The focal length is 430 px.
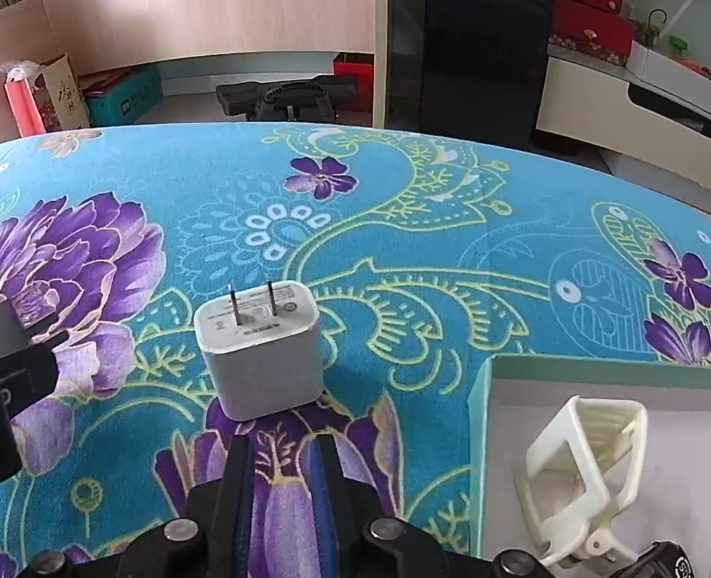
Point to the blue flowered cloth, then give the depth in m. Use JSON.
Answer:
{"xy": [420, 220], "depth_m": 0.232}

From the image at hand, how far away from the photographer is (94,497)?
0.123 metres

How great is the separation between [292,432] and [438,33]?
3.567ft

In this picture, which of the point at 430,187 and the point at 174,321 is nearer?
the point at 174,321

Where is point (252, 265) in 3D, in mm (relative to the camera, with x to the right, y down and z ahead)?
(-50, -12, 206)

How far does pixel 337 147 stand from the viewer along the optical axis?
0.913ft

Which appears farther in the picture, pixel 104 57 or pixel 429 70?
pixel 104 57

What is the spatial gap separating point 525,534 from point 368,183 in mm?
200

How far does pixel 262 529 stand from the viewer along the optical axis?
12.6 cm

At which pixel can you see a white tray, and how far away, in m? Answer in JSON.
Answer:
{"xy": [497, 417], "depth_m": 0.157}

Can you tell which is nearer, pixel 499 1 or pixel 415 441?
pixel 415 441

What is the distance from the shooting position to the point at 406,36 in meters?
1.180

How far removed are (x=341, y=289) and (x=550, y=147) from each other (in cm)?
128.7

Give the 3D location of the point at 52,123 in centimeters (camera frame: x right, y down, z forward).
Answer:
(-87.9, -54.0, 100.1)

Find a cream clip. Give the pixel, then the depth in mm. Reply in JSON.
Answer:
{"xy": [585, 473], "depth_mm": 97}

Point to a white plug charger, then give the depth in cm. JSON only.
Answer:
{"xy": [259, 350], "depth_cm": 12.9}

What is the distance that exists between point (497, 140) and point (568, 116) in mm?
233

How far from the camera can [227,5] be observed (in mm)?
1075

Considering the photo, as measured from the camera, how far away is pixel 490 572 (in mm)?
65

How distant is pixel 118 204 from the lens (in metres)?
0.246

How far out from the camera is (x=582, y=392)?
0.153 meters
